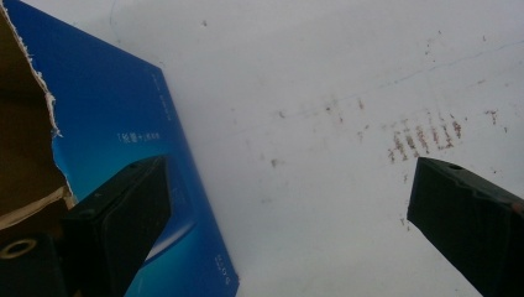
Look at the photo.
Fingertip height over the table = 6 in
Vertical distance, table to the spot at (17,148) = 4 in
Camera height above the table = 11 in
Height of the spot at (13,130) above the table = 3 in
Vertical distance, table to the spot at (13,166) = 4 in
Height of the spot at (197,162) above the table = 0 in
